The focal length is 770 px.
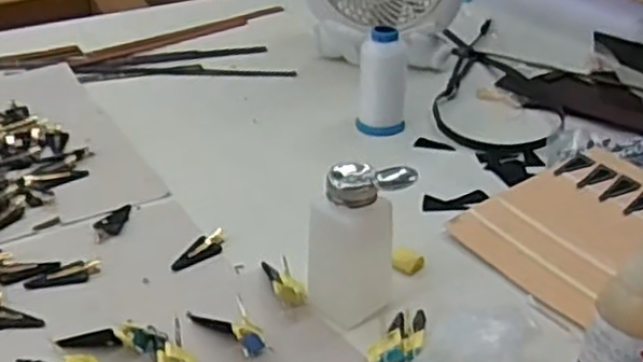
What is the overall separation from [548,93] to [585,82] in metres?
0.081

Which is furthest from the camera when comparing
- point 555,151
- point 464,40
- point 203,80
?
point 464,40

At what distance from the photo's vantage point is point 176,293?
65.8 cm

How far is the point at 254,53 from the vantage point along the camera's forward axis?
114.9cm

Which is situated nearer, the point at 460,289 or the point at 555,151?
the point at 460,289

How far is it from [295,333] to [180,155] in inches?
12.97

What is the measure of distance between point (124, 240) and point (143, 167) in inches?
5.60

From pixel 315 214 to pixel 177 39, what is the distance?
0.657 metres

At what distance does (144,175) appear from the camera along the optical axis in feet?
2.738

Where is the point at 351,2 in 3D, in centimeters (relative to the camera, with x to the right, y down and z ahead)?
(4.3, -24.8, 106.9)

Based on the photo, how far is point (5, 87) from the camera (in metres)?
0.986

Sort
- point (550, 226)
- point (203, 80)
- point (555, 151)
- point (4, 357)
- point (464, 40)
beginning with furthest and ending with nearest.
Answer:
point (464, 40) → point (203, 80) → point (555, 151) → point (550, 226) → point (4, 357)

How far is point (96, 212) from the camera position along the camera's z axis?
0.767m

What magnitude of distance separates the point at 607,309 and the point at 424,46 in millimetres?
609

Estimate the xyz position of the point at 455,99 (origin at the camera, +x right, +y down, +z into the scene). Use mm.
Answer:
(180, -109, 1025)

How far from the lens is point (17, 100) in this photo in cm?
96.0

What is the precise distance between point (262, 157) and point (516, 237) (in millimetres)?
301

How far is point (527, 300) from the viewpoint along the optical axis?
0.648m

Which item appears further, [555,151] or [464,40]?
[464,40]

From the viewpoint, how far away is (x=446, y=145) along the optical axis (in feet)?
2.962

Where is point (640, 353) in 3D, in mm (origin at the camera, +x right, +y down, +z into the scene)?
(212, 115, 504)

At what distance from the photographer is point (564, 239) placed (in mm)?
713
